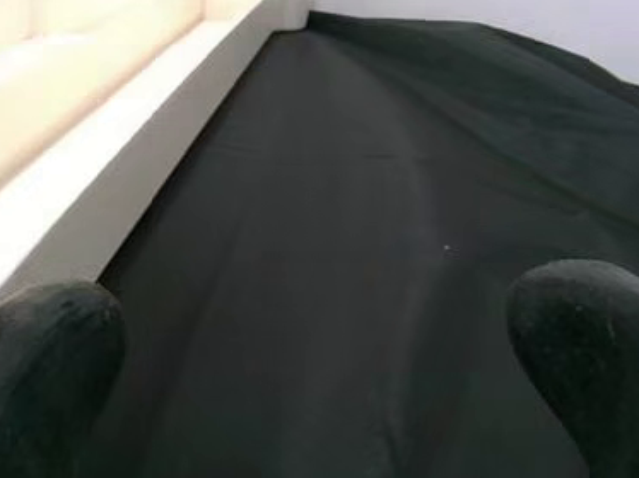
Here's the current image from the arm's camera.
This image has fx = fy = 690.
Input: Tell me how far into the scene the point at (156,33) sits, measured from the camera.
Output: 35.7 cm
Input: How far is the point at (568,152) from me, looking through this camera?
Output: 34.6 cm
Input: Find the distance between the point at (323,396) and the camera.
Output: 16.6 cm
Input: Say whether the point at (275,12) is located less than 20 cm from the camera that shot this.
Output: no
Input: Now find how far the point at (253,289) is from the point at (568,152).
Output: 21.2 cm
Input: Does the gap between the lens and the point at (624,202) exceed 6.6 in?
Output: yes
